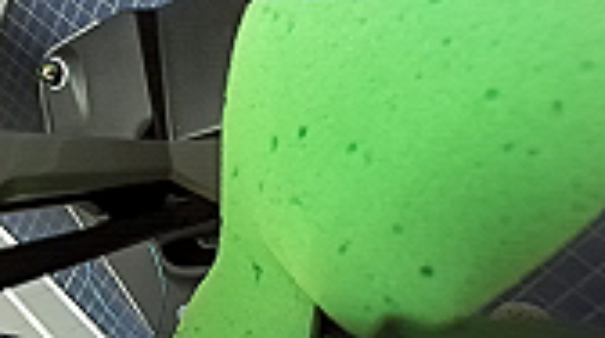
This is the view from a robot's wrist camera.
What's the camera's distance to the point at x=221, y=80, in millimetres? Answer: 467 mm
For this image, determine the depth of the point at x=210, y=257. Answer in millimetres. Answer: 448 mm
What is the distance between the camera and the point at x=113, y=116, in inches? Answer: 19.4 in
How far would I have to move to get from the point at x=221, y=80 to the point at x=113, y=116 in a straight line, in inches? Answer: 7.3 in
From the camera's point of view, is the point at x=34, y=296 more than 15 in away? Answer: Yes
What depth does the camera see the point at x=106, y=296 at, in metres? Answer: 0.912 m
